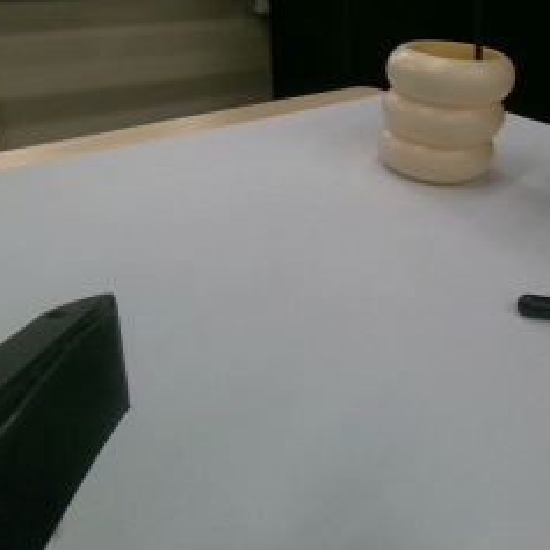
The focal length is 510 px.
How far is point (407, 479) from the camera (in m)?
0.193
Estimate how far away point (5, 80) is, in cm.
132.0
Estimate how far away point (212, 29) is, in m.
1.647
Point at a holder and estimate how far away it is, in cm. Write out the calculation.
Location: (446, 110)
Edges: (384, 103), (503, 122)
Size in the image = sqrt((503 - 384)**2 + (122 - 103)**2) = 121 px
Actual size ~ 9.8 cm
Distance = focal length * actual size / size in the image = 510 * 9.8 / 121 = 41.3 cm
